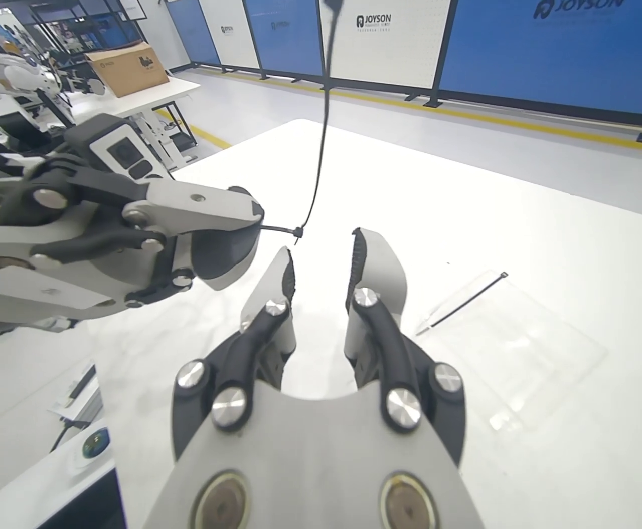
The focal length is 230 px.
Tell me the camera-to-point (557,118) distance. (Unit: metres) 1.58
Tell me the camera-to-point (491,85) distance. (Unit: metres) 1.68
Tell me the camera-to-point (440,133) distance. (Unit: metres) 1.67
